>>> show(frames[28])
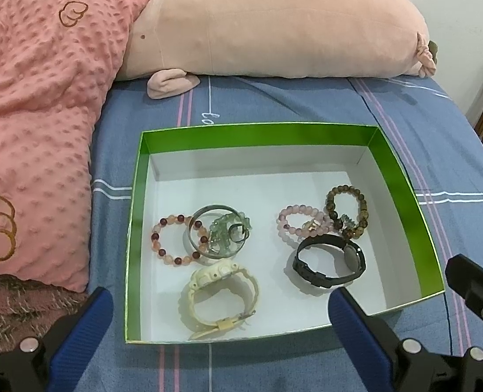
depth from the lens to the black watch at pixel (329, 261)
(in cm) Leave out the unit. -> 27.7
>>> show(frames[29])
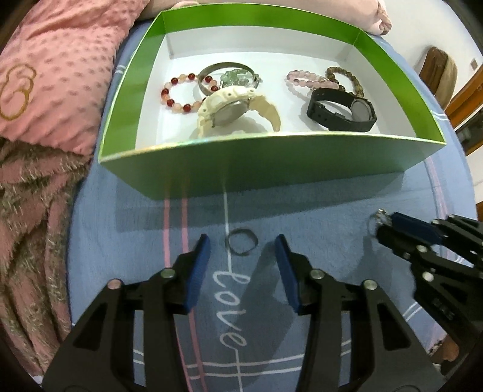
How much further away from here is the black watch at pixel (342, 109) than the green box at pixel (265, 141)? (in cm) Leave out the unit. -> 9.9
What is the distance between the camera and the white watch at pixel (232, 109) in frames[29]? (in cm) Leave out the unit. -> 13.3
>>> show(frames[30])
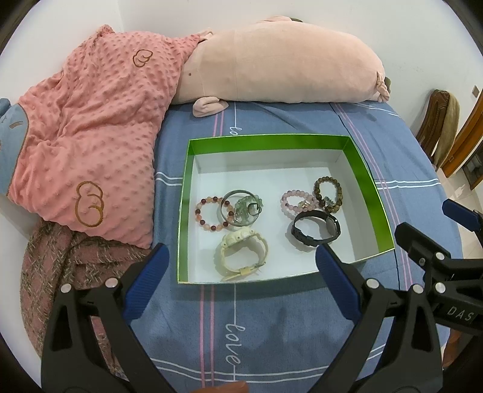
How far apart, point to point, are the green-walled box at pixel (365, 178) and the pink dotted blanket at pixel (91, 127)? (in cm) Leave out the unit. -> 46.2
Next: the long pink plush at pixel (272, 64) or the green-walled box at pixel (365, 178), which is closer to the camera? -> green-walled box
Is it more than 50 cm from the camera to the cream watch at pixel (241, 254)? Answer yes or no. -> no
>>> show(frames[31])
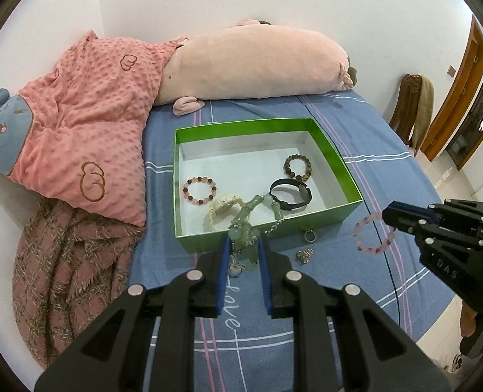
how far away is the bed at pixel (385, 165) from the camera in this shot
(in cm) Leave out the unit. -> 40.8
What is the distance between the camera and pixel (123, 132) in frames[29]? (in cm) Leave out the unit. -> 8.8
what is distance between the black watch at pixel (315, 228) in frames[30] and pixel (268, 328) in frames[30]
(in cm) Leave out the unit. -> 16.8
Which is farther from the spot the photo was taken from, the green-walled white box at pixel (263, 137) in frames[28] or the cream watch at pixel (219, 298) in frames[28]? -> green-walled white box
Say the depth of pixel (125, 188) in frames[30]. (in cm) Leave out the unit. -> 22.9
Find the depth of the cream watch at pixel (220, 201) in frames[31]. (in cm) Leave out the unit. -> 28.7
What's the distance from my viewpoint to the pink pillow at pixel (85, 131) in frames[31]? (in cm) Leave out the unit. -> 24.0
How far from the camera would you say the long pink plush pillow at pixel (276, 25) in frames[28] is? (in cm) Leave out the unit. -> 36.7
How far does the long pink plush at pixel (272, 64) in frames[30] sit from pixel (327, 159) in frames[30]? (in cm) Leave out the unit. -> 25.1
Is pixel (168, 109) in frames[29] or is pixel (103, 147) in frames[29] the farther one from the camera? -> pixel (168, 109) in frames[29]
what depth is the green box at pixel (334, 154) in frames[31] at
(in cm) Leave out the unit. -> 31.6
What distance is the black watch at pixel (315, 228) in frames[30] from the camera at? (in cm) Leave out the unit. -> 27.5
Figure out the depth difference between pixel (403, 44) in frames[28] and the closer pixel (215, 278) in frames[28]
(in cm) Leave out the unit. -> 17.2
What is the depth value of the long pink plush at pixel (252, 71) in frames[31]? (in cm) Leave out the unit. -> 43.4
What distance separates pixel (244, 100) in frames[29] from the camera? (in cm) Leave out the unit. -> 12.9
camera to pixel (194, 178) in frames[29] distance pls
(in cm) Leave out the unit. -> 10.6
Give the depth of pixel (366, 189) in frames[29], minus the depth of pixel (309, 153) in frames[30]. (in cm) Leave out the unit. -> -16.4
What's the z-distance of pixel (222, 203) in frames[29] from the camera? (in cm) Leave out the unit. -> 13.9
